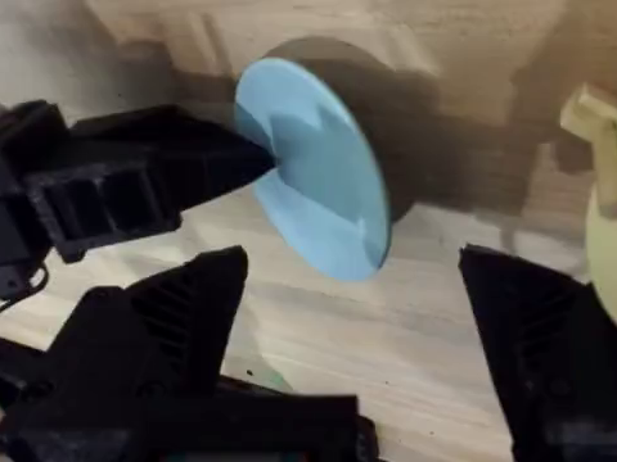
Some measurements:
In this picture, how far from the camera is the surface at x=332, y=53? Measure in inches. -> 8.5 in.
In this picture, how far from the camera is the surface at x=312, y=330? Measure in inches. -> 14.2 in.
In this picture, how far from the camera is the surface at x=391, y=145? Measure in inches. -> 9.1 in.
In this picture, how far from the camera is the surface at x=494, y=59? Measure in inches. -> 7.3 in.
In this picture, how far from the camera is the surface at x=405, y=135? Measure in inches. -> 8.8 in.
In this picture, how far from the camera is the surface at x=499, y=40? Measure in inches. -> 7.1 in.
